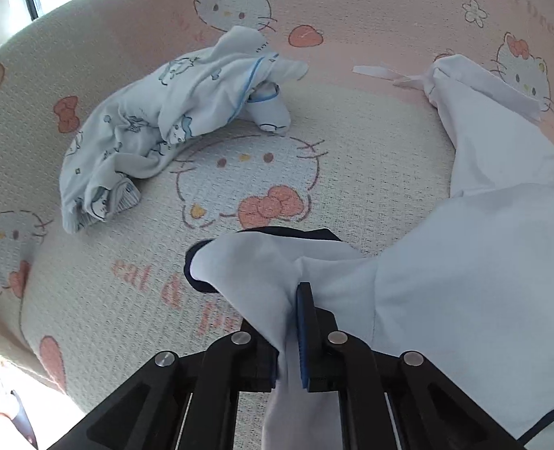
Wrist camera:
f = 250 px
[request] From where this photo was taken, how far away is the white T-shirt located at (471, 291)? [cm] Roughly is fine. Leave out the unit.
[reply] 10
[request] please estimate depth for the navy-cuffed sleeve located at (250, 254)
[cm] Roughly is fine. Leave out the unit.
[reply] 12
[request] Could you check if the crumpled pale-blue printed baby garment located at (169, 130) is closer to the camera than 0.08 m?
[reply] no
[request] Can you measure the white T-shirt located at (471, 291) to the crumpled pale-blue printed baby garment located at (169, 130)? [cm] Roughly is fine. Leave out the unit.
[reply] 24
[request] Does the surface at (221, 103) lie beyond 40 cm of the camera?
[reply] no
